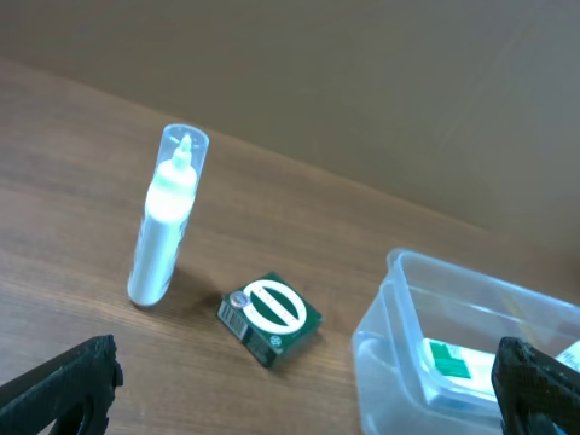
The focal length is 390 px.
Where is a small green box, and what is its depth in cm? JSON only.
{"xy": [267, 314], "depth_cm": 31.1}
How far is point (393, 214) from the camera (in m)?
0.603
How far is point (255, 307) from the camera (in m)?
0.312
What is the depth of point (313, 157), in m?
0.624
